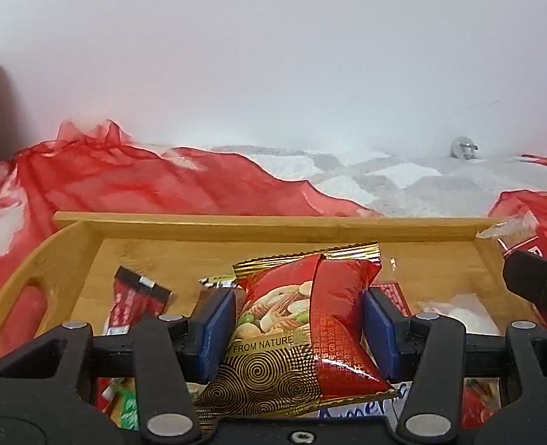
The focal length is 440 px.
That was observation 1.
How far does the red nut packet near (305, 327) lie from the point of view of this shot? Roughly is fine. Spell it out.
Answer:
one hundred twenty-seven millimetres
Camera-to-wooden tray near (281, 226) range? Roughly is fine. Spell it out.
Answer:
three hundred thirty-one millimetres
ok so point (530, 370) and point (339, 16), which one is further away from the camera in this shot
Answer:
point (339, 16)
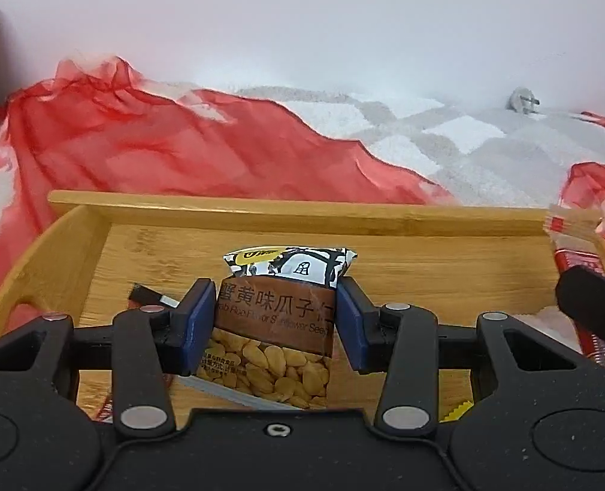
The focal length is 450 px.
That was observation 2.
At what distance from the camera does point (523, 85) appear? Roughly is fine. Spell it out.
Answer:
four hundred seventy-four millimetres
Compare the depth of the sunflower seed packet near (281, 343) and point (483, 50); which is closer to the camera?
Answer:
the sunflower seed packet near (281, 343)
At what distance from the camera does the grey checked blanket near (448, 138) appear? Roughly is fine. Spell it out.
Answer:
three hundred eighty-eight millimetres
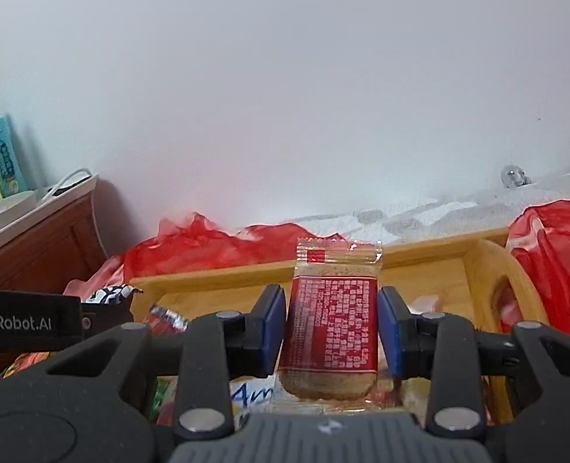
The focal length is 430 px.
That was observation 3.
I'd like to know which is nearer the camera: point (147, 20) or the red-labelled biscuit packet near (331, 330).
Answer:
the red-labelled biscuit packet near (331, 330)
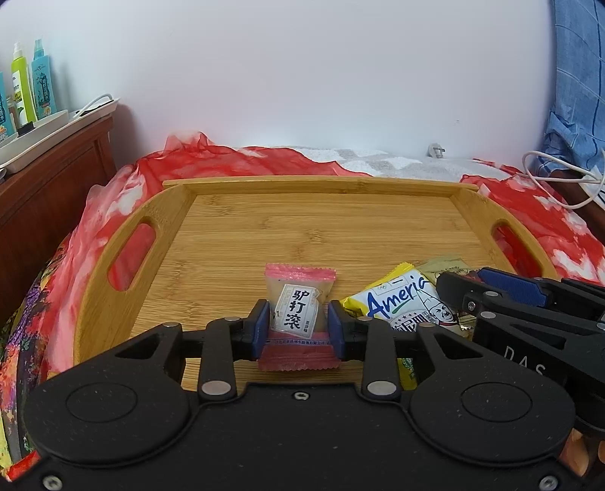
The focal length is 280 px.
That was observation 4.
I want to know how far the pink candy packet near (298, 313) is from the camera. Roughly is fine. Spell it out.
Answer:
one hundred forty-four millimetres
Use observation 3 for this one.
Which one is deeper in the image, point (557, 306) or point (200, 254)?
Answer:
point (200, 254)
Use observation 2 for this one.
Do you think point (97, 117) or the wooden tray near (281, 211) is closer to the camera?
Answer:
the wooden tray near (281, 211)
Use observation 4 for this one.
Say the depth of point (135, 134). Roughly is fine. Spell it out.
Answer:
four hundred ninety-six millimetres
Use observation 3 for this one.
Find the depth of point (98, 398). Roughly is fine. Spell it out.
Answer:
sixty-two millimetres
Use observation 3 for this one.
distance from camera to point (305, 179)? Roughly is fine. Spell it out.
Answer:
six hundred thirty-two millimetres
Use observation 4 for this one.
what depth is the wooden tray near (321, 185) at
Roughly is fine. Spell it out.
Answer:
three hundred four millimetres
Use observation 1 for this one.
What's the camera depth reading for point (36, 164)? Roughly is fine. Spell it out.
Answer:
four hundred sixty-eight millimetres
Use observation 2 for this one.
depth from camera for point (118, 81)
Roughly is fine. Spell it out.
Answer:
three hundred ninety-three millimetres
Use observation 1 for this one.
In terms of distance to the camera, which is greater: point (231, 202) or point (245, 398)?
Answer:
point (231, 202)
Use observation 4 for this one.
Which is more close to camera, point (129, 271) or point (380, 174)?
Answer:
point (129, 271)
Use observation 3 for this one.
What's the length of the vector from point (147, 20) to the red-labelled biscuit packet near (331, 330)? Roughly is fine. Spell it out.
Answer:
six hundred seventeen millimetres
